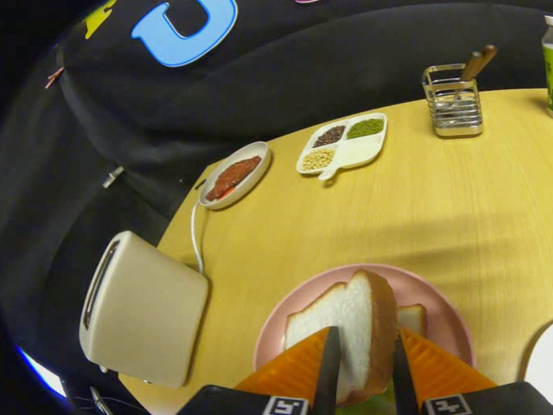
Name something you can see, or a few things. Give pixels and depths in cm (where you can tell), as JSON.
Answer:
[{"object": "wooden table", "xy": [527, 211], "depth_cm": 17.2}, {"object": "cream toaster", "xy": [141, 310]}, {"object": "pink plate", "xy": [444, 314], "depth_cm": 15.2}]

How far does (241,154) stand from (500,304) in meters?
0.651

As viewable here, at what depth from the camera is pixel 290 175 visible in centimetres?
49.3

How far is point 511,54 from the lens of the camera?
290 millimetres

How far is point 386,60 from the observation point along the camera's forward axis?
1.456ft

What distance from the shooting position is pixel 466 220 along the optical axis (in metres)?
0.216

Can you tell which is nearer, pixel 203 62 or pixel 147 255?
pixel 147 255

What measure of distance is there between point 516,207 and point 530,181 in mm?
52

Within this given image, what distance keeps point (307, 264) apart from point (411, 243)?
5.00 inches

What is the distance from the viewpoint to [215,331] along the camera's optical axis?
1.063 ft

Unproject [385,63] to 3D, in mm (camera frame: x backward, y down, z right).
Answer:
(-450, -366, 198)

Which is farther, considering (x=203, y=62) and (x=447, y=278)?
(x=203, y=62)

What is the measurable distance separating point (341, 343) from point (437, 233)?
0.178m

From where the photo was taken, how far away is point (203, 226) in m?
0.572

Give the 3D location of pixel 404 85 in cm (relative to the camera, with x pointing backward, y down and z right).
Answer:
(-47.5, -32.2, 25.3)

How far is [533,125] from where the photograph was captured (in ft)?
0.752

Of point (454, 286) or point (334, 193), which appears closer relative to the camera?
point (454, 286)

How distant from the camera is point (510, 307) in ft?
0.436
